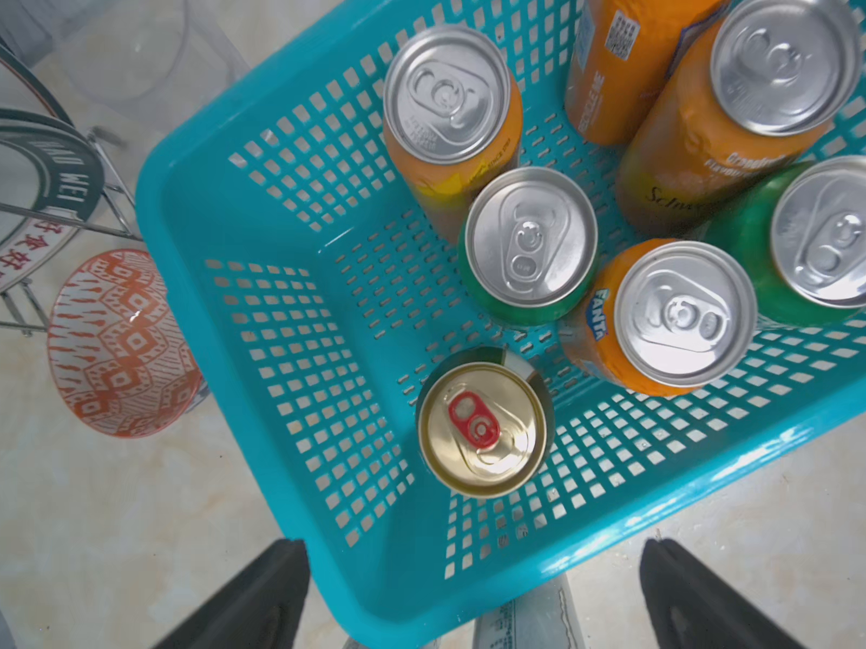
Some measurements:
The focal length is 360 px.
Q1. Under 30 inches from my fingertips to the racked plate near [62, 185]?
[A] Yes
[B] No
A1. [A]

Q2. Tell me how far into the scene the taller orange can near [719, 130] sits, measured from the camera.
[A] 3.3 inches
[B] 5.8 inches
A2. [B]

Q3. In the wrist camera's image, what's the vertical gap between the taller orange can near [719, 130] and the gripper's pointing direction?
[A] 3.7 inches up
[B] 3.7 inches down
A3. [A]

Q4. L/R offset to the taller orange can near [719, 130] from the tips?
[A] 4.1 inches right
[B] 4.1 inches left
A4. [A]

